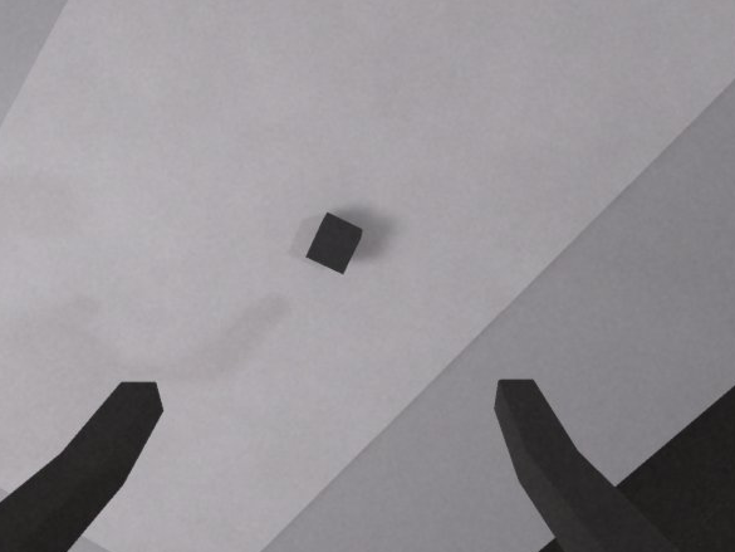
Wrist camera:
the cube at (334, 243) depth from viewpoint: 8.8 in
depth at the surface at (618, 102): 8.6 in
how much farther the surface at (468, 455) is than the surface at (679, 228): 1.9 in
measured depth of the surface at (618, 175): 9.0 in
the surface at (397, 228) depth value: 9.5 in
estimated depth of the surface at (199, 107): 8.9 in
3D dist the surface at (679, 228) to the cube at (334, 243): 6.8 in
